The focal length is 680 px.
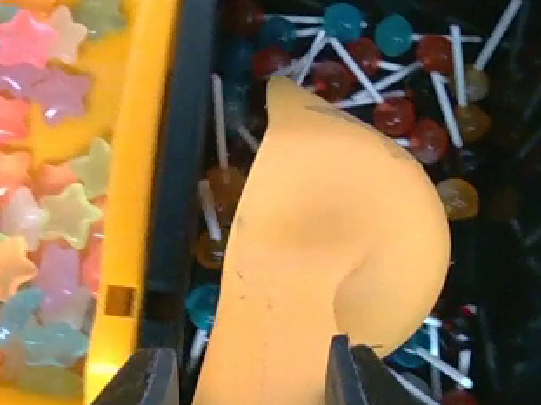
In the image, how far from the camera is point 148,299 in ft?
0.519

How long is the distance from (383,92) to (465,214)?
49 millimetres

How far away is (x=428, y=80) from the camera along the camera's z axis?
231 mm

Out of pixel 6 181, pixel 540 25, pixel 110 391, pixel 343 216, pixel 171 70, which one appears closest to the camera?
pixel 110 391

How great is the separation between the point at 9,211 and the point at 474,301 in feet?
0.503

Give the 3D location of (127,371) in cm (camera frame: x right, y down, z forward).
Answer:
(-1.8, 2.1, 8.5)

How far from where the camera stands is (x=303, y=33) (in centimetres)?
22.9

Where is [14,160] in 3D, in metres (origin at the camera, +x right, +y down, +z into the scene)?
(-0.086, -0.014, 0.225)

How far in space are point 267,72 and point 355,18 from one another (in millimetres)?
35

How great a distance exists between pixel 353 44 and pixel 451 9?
34mm

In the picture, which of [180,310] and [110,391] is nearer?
[110,391]

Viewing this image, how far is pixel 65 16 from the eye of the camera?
230mm

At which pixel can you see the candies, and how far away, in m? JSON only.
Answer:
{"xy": [390, 117], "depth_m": 0.227}

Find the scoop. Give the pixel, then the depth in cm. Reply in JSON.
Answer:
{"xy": [320, 233], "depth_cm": 13.7}

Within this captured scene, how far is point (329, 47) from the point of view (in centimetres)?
22.9

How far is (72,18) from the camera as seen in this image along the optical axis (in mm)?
231

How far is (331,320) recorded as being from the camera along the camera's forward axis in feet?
0.382

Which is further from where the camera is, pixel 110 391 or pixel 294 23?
pixel 294 23

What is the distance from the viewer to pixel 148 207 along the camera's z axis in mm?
161
